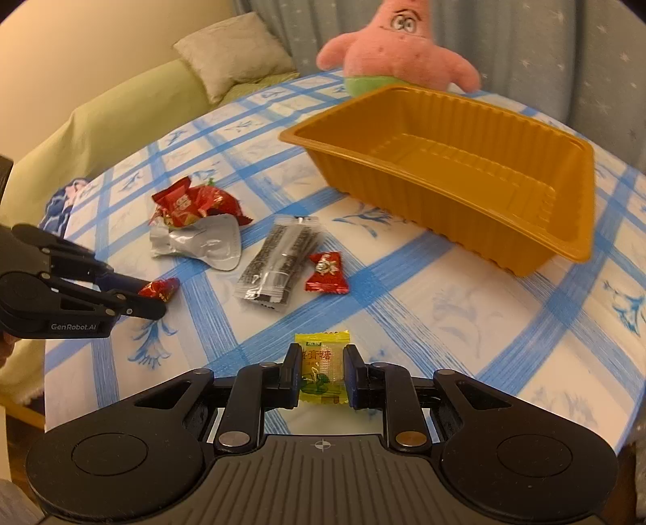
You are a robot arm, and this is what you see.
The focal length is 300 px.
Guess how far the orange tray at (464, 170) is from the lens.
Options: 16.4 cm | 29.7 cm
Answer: 29.7 cm
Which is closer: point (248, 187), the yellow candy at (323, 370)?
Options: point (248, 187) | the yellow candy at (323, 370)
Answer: the yellow candy at (323, 370)
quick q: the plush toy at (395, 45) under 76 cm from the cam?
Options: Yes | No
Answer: Yes
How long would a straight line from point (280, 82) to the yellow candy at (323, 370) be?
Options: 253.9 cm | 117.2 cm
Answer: 117.2 cm
